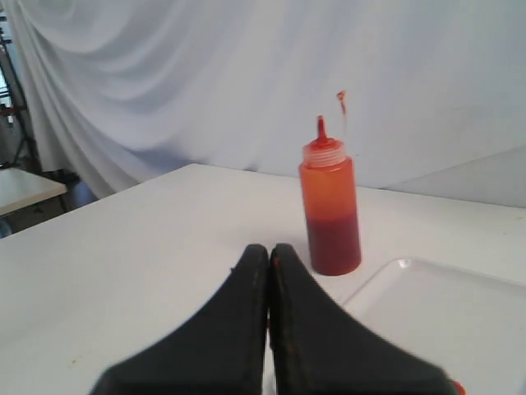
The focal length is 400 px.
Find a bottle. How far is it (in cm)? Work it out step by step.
Position in the image: (330, 210)
Edge pixels: (302, 198), (356, 192)
Size in the image = √((356 − 302)² + (198 − 192)²) = 54 px
Physical size ≈ 6.7 cm
Depth = focal length × physical size ÷ size in the image = 400 × 6.7 ÷ 54 = 49.6 cm
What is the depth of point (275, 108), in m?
0.841
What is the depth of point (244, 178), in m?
0.964
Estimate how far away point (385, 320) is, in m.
0.440
